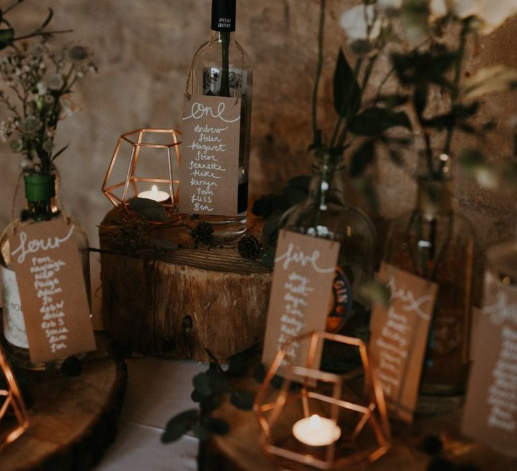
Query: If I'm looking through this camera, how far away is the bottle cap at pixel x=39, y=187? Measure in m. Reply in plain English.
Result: Somewhere near 0.913 m.
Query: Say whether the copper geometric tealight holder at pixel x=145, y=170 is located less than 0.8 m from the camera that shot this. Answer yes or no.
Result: No.
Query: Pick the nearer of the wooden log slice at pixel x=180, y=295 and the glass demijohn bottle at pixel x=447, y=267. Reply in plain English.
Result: The glass demijohn bottle is closest.
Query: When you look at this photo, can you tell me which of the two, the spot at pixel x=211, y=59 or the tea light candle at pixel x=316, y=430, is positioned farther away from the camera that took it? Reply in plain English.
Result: The spot at pixel x=211, y=59 is more distant.
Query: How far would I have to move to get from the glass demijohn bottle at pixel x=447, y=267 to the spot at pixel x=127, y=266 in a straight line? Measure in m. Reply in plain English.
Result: Around 0.358 m, point to point.
